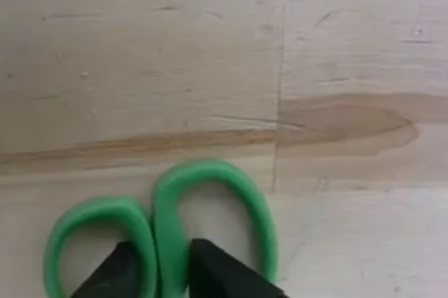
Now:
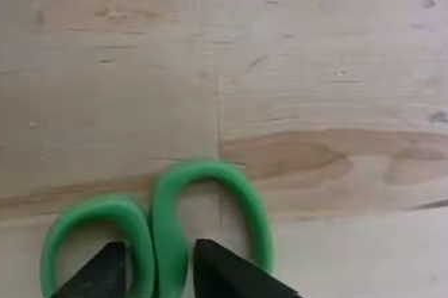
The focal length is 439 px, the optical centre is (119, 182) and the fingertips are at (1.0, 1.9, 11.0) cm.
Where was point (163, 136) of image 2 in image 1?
[220, 92]
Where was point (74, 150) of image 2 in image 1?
[126, 103]
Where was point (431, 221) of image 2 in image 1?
out of view
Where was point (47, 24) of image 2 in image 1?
out of view
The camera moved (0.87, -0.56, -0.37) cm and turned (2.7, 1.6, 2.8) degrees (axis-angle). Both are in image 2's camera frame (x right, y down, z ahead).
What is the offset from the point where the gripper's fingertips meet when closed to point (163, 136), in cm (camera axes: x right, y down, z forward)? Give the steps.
Same point in image 1: (220, 92)
Lens distortion: small
With the camera's turn undone = (220, 92) rotated by (-2.7, -1.6, -2.8) degrees = (202, 109)
Shift in x = 202 - 163 = 39 px
Pixels from centre = 202 - 119 = 83 px
Depth = (focal length * move right - pixels from centre * move ahead) / shift = (439 * 0.87 - 83 * (-0.37)) / 39 = (381.93 - (-30.71)) / 39 = 412.64 / 39 = 10.6 cm
Right of the camera = (x - centre x) * depth / focal length = (163 - 119) * 10.6 / 439 = 1.1 cm
Down from the camera = (y - centre y) * depth / focal length = (136 - 182) * 10.6 / 439 = -1.1 cm
From the fingertips = (right, down, depth) - fingertips = (1.1, -1.1, 10.6) - (1.0, 1.9, 11.0) = (0.1, -3.0, -0.4) cm
If I closed now, would that point be between the fingertips? no
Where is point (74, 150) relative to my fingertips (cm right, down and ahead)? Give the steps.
Same point in image 1: (126, 103)
Lens distortion: small
With the camera's turn undone = (126, 103) rotated by (-2.7, -1.6, -2.8) degrees = (110, 124)
Shift in x = 110 - 74 = 36 px
Pixels from centre = 110 - 119 = -9 px
Depth = (focal length * move right - pixels from centre * move ahead) / shift = (439 * 0.87 - (-9) * (-0.37)) / 36 = (381.93 - 3.33) / 36 = 378.6 / 36 = 10.5 cm
Right of the camera = (x - centre x) * depth / focal length = (74 - 119) * 10.5 / 439 = -1.1 cm
Down from the camera = (y - centre y) * depth / focal length = (150 - 182) * 10.5 / 439 = -0.8 cm
From the fingertips = (right, down, depth) - fingertips = (-1.1, -0.8, 10.5) - (1.0, 1.9, 11.0) = (-2.1, -2.7, -0.5) cm
If I closed now, would that point be between the fingertips? no
